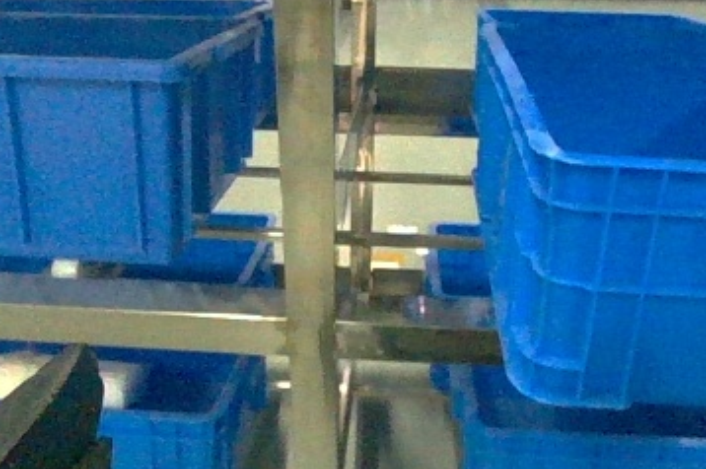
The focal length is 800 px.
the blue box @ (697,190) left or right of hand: right
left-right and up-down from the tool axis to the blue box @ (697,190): right by 17.0 centimetres / down by 14.3 centimetres
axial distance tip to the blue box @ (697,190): 28.9 centimetres
